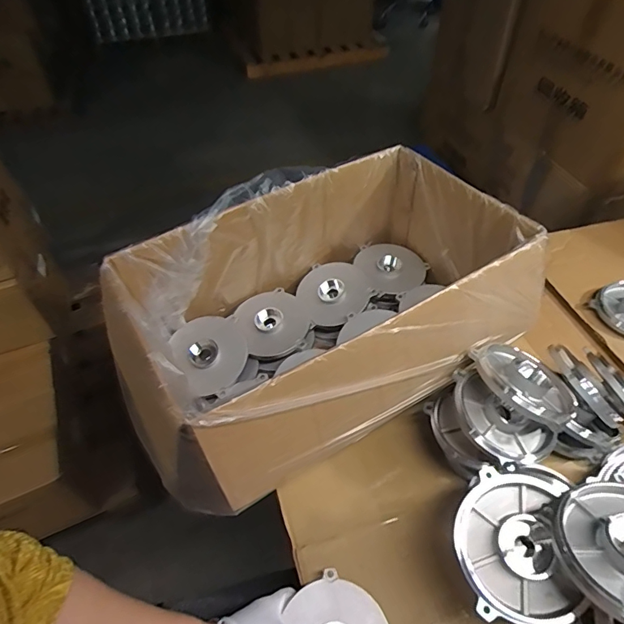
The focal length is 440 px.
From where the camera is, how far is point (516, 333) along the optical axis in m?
0.54

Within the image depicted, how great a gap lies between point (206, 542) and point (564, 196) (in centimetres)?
149.6

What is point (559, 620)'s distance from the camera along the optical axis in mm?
348

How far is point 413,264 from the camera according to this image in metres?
0.70

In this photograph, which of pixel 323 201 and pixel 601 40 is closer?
pixel 323 201

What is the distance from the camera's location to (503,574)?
374mm

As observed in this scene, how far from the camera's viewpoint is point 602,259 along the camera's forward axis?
77.0 cm

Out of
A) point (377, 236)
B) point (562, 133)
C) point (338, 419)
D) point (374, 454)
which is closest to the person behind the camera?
point (338, 419)

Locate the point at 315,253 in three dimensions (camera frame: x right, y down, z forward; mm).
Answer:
(6, -91, 679)

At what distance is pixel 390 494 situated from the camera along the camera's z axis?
1.715 ft

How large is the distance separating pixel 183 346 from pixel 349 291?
0.25 metres

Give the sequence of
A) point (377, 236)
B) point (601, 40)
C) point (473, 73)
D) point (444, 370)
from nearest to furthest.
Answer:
point (444, 370) → point (377, 236) → point (601, 40) → point (473, 73)

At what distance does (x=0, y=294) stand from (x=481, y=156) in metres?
1.69

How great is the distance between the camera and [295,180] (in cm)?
58.9

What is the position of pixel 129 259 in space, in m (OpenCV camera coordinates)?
(-0.210, -0.060, 0.504)

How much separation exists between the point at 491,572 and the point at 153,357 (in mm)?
351

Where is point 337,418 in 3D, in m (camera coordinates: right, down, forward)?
(0.025, 0.106, 0.436)

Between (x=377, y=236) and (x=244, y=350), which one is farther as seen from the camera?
(x=377, y=236)

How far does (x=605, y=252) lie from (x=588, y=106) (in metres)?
0.70

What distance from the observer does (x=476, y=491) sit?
1.324 ft

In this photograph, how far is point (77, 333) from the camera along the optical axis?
4.901 feet

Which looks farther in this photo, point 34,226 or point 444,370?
point 34,226

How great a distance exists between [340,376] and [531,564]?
0.23 m
